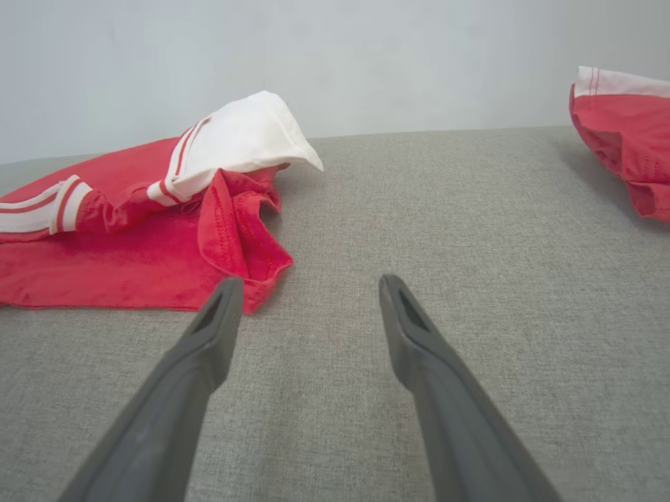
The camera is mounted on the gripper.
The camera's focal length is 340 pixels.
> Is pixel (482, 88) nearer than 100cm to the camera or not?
Yes
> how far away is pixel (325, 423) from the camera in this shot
About 14.2cm
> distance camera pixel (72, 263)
About 21.2cm
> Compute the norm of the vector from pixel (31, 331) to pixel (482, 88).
About 56.8cm
